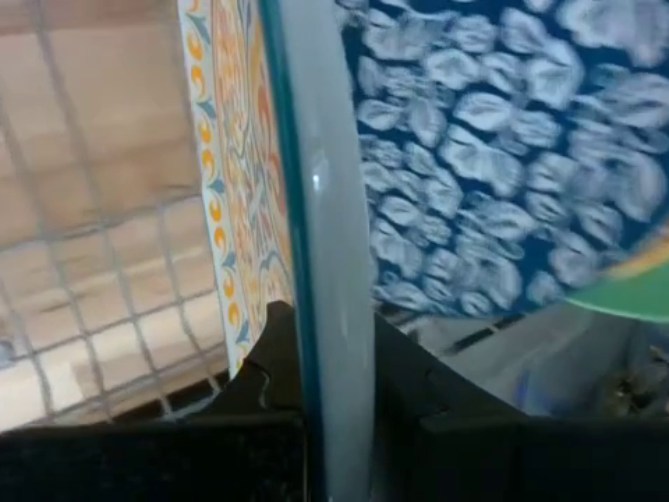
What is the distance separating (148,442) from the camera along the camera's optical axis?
3.4 centimetres

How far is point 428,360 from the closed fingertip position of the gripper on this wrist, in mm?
35

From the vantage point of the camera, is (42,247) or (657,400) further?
(657,400)

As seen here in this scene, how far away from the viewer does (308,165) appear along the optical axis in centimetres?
6.3

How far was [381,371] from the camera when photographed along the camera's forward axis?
73 millimetres

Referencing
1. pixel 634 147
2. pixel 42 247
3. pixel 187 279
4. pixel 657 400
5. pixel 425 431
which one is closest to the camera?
pixel 425 431

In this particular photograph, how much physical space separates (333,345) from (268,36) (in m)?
0.044

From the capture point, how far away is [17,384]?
0.785 ft

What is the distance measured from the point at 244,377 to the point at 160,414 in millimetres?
267

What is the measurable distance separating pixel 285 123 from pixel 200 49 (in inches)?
5.11

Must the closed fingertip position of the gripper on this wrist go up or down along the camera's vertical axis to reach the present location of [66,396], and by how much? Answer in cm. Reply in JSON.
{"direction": "down", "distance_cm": 6.9}

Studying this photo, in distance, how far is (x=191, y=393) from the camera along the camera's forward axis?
30.5 centimetres

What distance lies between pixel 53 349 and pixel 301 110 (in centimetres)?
25.0

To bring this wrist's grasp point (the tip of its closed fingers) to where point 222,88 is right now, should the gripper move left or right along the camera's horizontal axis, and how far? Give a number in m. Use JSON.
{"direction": "left", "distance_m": 0.041}

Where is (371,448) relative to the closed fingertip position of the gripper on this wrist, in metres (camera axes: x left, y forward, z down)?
(-0.003, -0.039, 0.012)

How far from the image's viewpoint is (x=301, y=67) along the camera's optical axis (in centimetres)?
6.2

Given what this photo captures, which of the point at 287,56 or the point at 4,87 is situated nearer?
the point at 287,56

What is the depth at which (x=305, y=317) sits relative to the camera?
66 mm

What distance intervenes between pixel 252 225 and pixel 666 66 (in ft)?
0.392

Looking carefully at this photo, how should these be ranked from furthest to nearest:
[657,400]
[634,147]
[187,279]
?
[657,400] > [187,279] > [634,147]

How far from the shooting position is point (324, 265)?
6.5 centimetres

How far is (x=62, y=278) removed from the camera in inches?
9.24

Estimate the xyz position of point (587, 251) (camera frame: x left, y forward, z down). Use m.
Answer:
(-0.079, 0.149, 0.000)

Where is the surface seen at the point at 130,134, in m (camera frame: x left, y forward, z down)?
(0.107, 0.230, -0.061)

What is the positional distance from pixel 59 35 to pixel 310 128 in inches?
7.82

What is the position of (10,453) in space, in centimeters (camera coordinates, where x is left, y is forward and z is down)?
(2.5, 3.3, 1.6)

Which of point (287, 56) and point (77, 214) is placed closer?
point (287, 56)
